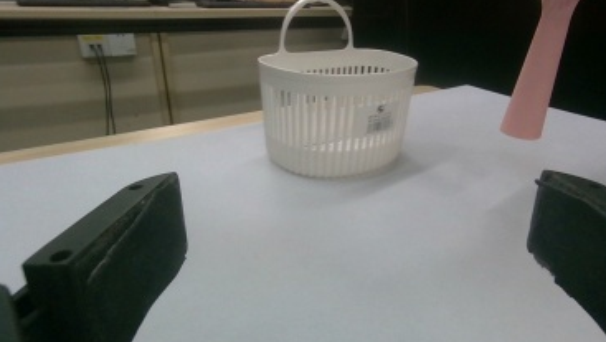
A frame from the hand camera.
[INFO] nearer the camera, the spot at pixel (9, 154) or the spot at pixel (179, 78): spot at pixel (9, 154)
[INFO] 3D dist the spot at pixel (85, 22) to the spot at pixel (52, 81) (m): 0.23
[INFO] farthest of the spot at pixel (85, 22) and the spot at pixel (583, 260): spot at pixel (85, 22)
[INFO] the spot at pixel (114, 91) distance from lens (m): 1.34
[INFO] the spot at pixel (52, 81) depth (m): 1.23
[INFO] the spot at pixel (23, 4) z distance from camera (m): 1.26
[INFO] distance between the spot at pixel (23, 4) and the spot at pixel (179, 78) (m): 0.54
